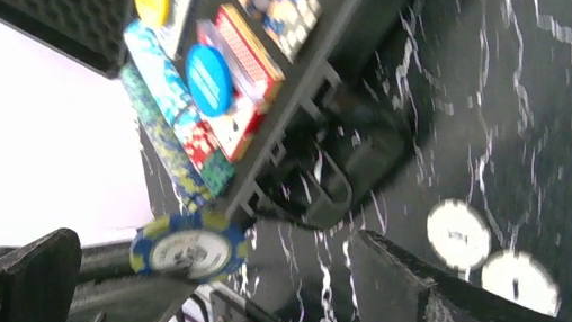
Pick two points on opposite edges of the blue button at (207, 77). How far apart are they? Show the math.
Actual span ≈ 5.2 cm
Edges: (192, 46), (225, 113)
Span in pixels = sqrt((225 - 192)^2 + (113 - 46)^2) = 75 px
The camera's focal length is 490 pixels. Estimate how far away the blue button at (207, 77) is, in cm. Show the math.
Distance = focal length * actual span / span in pixels = 490 * 5.2 / 75 = 34.0 cm
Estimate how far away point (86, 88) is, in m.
0.681
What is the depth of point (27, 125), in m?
0.651
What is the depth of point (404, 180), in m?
0.308
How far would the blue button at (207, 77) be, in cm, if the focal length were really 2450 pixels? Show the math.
Distance = focal length * actual span / span in pixels = 2450 * 5.2 / 75 = 169.9 cm
